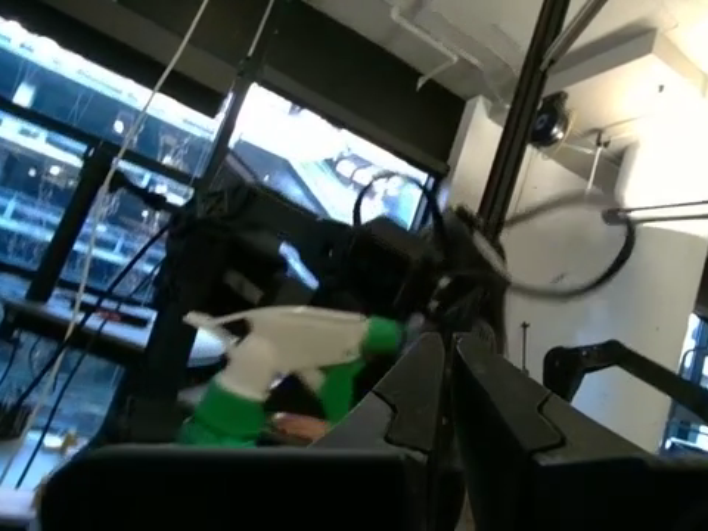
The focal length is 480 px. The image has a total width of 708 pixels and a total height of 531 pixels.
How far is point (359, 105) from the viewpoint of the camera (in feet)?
11.395

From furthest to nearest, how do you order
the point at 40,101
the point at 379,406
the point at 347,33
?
the point at 347,33, the point at 40,101, the point at 379,406

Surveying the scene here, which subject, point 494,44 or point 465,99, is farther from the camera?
point 465,99

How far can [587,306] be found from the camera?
3341 mm

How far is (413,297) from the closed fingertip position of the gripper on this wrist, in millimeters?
211

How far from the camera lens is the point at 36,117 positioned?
9.782 feet

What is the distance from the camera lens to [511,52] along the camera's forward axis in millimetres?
3121

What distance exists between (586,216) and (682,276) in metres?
0.799

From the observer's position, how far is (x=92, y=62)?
3002 millimetres

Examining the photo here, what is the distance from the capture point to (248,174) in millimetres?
1283

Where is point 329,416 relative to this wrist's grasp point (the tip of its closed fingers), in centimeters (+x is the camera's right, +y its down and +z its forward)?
(-3.3, 6.2, 15.2)

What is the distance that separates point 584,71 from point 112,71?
9.669 feet

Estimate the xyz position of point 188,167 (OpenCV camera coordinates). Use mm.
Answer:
(-1078, -641, 3247)

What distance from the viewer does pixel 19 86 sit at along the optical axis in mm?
2949

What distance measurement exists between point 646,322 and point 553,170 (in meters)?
1.274

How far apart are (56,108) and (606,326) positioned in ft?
12.384

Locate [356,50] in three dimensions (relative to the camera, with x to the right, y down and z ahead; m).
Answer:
(0.022, -1.548, 3.466)

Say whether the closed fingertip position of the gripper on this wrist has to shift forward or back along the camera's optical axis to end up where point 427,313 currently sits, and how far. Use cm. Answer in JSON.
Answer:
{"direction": "forward", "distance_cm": 21.1}

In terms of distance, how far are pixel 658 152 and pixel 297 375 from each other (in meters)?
3.630

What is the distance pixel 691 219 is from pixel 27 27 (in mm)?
3961

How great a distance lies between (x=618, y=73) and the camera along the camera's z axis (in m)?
2.790

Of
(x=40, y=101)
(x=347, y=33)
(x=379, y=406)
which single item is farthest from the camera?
(x=347, y=33)

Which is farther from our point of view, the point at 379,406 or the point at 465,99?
the point at 465,99

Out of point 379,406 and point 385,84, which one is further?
point 385,84

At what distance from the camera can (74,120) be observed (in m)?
3.028

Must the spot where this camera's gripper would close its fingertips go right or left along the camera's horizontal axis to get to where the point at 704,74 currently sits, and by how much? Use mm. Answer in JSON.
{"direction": "right", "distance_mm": 2081}

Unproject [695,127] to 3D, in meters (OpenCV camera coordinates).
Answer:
(2.251, -0.912, 2.935)
